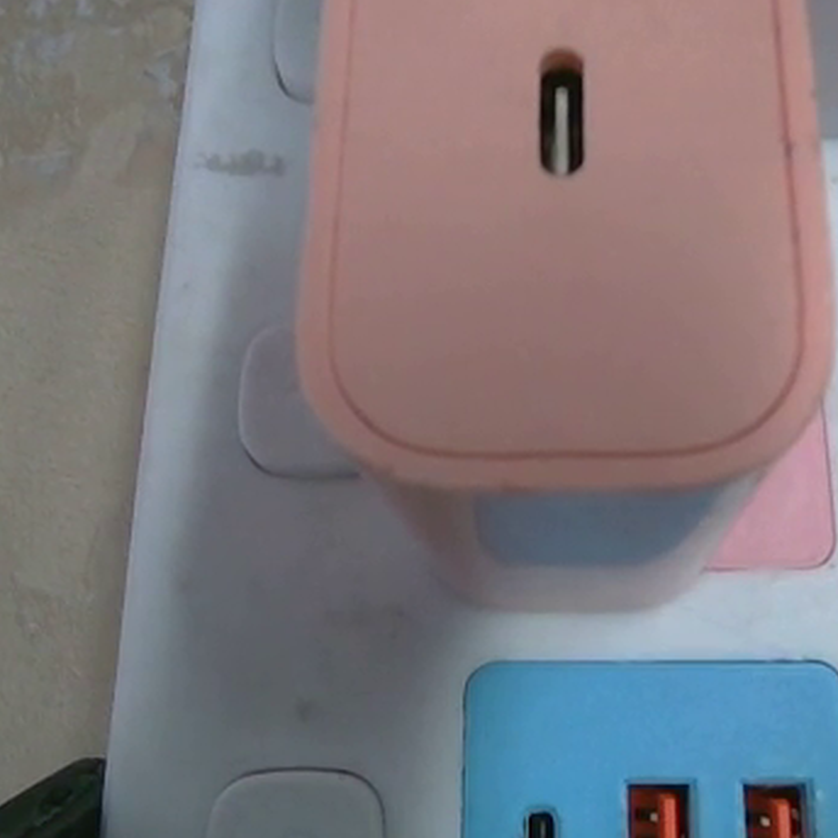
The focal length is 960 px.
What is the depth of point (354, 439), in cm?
4.8
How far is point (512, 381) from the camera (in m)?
0.05
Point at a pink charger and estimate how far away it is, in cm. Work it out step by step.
Pixel: (563, 332)
Opposite edges: (305, 250), (827, 250)
Apparent size = 827 - 305 = 522 px
Physical size ≈ 2.7 cm
Depth = focal length × physical size / apparent size = 960 × 2.7 / 522 = 5.0 cm
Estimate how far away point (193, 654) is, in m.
0.09
